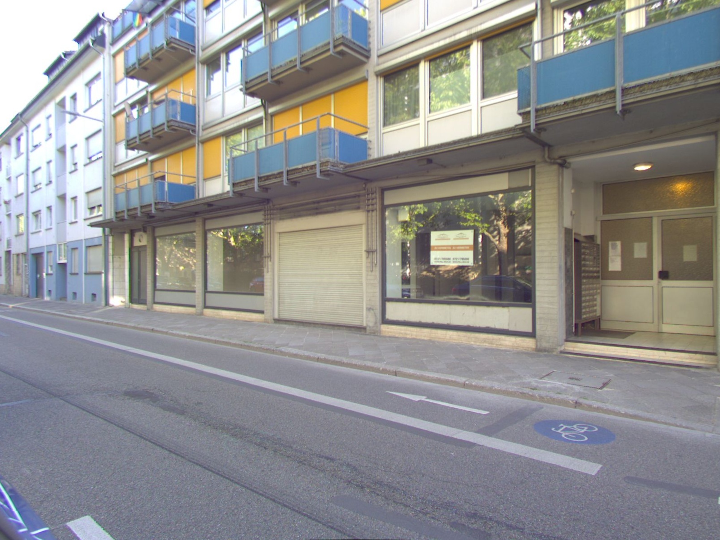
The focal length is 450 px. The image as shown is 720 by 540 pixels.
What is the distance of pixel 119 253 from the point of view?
21.3 m

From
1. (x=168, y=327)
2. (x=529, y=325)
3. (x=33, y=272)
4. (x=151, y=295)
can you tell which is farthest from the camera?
(x=33, y=272)

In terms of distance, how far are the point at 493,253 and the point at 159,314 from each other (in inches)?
495

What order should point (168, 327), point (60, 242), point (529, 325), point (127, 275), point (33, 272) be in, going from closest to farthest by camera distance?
1. point (529, 325)
2. point (168, 327)
3. point (127, 275)
4. point (60, 242)
5. point (33, 272)

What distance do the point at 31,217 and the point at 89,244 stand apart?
39.8ft

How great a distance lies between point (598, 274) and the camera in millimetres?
9482

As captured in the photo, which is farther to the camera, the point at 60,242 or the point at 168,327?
the point at 60,242

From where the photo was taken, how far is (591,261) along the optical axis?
9.64 metres

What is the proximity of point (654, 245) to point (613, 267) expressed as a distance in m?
0.85

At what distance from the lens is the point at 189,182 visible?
1640 centimetres

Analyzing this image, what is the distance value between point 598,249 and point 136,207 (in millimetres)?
14695

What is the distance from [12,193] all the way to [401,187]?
37495mm

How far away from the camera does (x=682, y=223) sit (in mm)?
8619

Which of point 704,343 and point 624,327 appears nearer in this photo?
point 704,343

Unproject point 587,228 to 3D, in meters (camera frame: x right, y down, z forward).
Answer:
(4.85, -0.86, 9.57)

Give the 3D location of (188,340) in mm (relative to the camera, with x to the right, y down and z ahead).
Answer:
(-4375, 1750, 11481)

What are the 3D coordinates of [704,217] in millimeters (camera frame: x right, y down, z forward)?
(6437, -960, 8391)

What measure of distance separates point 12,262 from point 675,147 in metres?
42.2

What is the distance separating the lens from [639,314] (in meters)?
9.12

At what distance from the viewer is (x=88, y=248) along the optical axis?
77.3ft

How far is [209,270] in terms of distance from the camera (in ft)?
52.2

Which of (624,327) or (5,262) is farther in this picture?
(5,262)

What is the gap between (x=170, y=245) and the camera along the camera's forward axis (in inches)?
749
